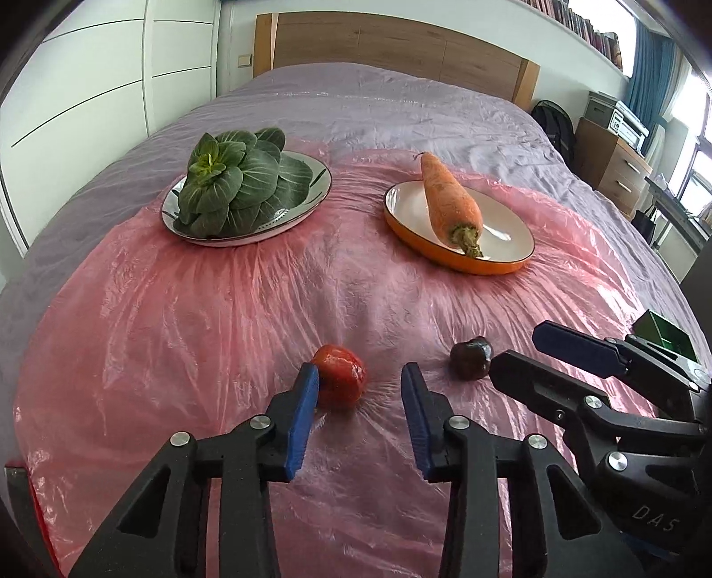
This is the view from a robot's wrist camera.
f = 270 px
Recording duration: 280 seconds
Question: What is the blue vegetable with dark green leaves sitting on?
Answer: It's green, not blue; a plate

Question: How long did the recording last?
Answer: 280 seconds

Question: What distance is the spot at (318,195) from the camera at? Tell me briefly.
Answer: I'd estimate 250 mm.

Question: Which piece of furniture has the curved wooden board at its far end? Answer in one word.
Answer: Bed

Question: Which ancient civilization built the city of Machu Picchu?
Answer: The Inca civilization built Machu Picchu.

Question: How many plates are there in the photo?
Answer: Two plates

